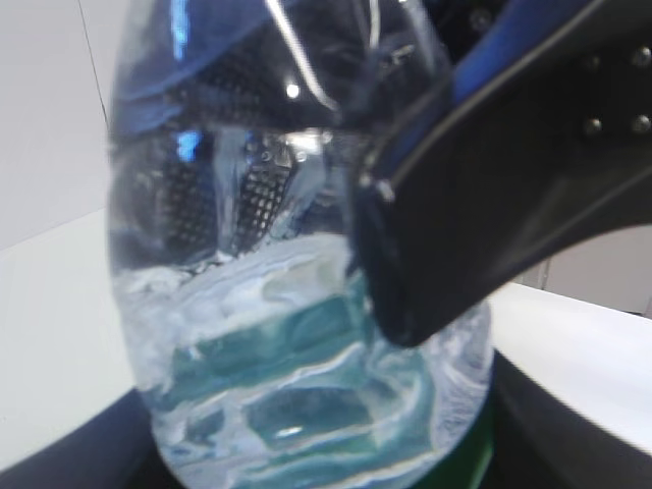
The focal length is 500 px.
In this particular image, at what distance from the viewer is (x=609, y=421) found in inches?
21.44

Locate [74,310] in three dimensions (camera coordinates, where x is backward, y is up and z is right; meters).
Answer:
(-0.752, -0.123, -0.376)

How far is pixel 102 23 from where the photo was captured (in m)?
0.932

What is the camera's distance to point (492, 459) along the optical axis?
8.6 centimetres

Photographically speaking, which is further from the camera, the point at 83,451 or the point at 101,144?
the point at 101,144

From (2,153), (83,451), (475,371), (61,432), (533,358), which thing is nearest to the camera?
(83,451)

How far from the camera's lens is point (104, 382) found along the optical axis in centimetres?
61.9

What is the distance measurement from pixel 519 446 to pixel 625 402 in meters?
0.601

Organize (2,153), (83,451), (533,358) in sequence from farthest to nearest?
(2,153)
(533,358)
(83,451)

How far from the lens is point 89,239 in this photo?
95.3 centimetres

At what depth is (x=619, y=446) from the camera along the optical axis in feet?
0.228

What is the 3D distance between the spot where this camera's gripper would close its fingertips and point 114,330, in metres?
0.668

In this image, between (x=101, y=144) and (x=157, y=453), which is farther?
(x=101, y=144)

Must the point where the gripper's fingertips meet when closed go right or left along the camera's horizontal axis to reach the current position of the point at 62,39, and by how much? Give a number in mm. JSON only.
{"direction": "left", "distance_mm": 464}

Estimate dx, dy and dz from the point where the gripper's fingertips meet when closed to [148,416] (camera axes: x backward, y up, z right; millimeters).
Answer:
(41, 2, -30)

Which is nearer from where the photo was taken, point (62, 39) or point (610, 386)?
point (610, 386)

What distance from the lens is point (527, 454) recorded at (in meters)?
0.071

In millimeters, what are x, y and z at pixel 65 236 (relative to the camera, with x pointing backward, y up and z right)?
(-964, -18, -499)

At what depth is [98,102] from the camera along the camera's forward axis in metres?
0.968

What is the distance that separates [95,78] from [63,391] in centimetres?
60.1

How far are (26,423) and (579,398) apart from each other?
62.2cm

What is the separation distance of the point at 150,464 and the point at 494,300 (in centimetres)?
73.2

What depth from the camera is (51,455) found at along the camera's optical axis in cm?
7.0

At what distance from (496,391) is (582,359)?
62.9 cm

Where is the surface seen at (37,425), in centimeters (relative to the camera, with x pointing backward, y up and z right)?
(-56.2, -22.0, -32.2)

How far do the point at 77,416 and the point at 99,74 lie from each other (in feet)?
2.125

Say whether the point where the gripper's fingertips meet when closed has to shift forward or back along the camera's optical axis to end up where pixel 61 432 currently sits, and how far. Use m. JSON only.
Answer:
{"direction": "forward", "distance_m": 0.432}
